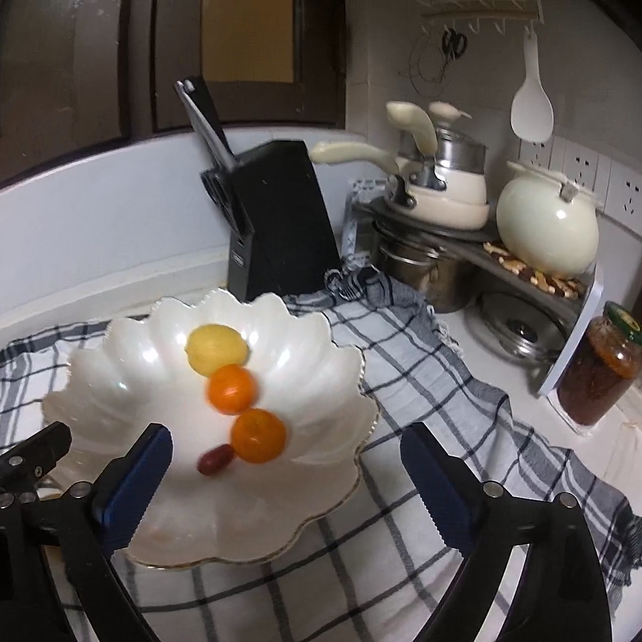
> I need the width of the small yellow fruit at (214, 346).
58 mm
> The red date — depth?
227 mm
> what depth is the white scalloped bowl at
205 mm
